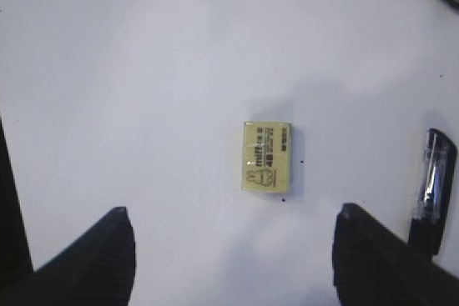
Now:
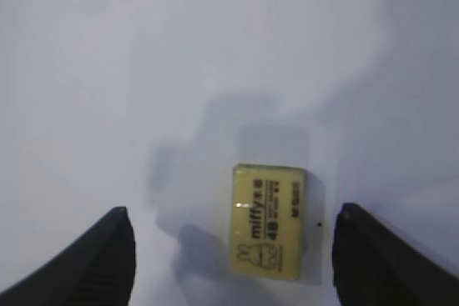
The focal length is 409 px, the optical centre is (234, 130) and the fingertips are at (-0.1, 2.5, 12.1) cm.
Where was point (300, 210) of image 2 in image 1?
[287, 146]
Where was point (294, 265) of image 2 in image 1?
[283, 182]
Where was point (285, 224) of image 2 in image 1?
[277, 156]
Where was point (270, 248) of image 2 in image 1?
[268, 172]
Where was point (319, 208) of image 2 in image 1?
[301, 150]
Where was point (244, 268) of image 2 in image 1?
[251, 186]
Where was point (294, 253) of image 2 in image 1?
[283, 174]
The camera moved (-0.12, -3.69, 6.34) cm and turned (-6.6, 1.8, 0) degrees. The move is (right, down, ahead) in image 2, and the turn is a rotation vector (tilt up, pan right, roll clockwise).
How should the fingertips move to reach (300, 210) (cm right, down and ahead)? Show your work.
In image 1: (287, 146)
Lens distortion: small
Corrected for the turn = (287, 146) rotated by (6.6, -1.8, 0) degrees = (274, 99)
Parallax in y = 99 - 210 = -111 px
Pixels from centre = 99 - 130 = -31 px
Depth = (focal length × move down - pixels from centre × move ahead) / parallax = (409 × (-3.69) - (-31) × 6.34) / (-111) = (-1509.21 - (-196.54)) / (-111) = -1312.67 / (-111) = 11.8 cm
Right of the camera = (x - centre x) × depth / focal length = (300 - 234) × 11.8 / 409 = 1.9 cm
Down from the camera = (y - centre y) × depth / focal length = (210 - 130) × 11.8 / 409 = 2.3 cm
Offset = (right, down, depth) - fingertips = (1.9, 2.3, 11.8) - (-0.1, 2.5, 12.1) = (2.0, -0.2, -0.3) cm
Between the fingers? yes
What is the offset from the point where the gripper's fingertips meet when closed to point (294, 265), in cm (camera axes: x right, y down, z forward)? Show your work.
In image 1: (283, 182)
Lens distortion: small
Corrected for the turn = (283, 182) rotated by (6.6, -1.8, 0) degrees = (270, 135)
Parallax in y = 135 - 265 = -130 px
Pixels from centre = 135 - 130 = 5 px
Depth = (focal length × move down - pixels from centre × move ahead) / parallax = (409 × (-3.69) - 5 × 6.34) / (-130) = (-1509.21 - 31.7) / (-130) = -1540.91 / (-130) = 11.9 cm
Right of the camera = (x - centre x) × depth / focal length = (294 - 234) × 11.9 / 409 = 1.7 cm
Down from the camera = (y - centre y) × depth / focal length = (265 - 130) × 11.9 / 409 = 3.9 cm
Offset = (right, down, depth) - fingertips = (1.7, 3.9, 11.9) - (-0.1, 2.5, 12.1) = (1.8, 1.4, -0.2) cm
Between the fingers? maybe
